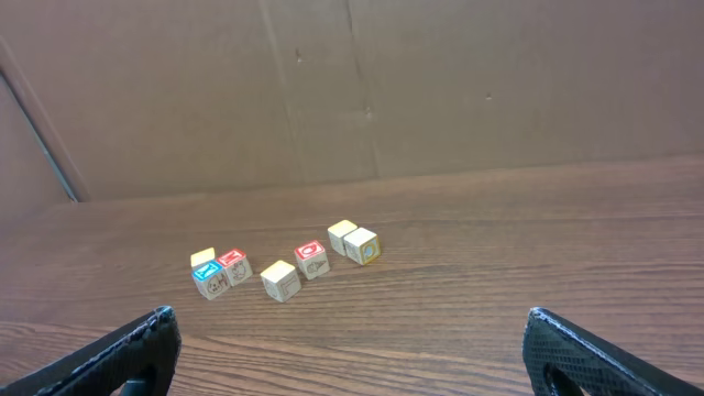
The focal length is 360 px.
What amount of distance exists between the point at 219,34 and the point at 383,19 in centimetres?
28.6

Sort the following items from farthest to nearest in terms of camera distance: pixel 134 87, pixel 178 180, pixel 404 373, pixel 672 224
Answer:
pixel 178 180 → pixel 134 87 → pixel 672 224 → pixel 404 373

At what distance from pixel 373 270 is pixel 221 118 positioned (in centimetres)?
45.3

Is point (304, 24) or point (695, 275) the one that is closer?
point (695, 275)

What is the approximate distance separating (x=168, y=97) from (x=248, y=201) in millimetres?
266

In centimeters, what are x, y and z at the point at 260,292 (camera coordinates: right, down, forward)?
(-10.4, 11.2, 41.8)

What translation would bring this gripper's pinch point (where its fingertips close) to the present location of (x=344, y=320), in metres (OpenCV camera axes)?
(-0.004, 0.087, 0.256)

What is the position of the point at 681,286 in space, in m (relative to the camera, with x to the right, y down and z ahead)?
(0.284, 0.077, 0.302)

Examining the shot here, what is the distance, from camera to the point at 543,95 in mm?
516

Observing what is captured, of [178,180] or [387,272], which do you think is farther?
[178,180]

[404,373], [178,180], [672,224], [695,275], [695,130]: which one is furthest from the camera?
[178,180]

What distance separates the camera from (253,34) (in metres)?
0.59

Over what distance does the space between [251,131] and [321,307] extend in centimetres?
42.1

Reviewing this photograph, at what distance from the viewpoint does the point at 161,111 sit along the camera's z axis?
2.374ft

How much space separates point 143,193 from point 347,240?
650 mm

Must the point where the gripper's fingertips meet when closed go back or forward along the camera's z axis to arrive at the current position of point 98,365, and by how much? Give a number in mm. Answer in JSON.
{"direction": "back", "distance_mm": 29}

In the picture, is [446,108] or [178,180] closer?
[446,108]

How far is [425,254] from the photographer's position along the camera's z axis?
41.7 centimetres

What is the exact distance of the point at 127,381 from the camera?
0.07 metres

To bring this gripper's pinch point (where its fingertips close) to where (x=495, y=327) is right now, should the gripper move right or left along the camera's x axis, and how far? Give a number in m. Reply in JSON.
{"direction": "right", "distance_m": 0.126}

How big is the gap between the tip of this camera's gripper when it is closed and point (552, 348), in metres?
0.05

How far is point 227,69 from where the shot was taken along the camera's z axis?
2.089 ft

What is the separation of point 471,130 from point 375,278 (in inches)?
12.10

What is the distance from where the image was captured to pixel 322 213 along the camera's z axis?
56.6 centimetres

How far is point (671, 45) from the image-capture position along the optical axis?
17.71 inches

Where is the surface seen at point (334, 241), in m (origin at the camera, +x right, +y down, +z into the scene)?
(-0.017, 0.056, 0.448)

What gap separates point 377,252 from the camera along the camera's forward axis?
42.9 centimetres
